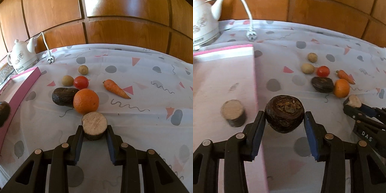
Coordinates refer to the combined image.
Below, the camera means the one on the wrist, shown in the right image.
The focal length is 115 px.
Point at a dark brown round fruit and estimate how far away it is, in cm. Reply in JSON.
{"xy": [284, 113], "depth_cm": 11.1}
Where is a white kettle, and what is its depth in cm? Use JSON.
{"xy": [197, 26], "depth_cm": 25.3}
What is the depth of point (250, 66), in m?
0.250
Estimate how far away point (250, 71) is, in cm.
24.1
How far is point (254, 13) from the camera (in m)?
0.399
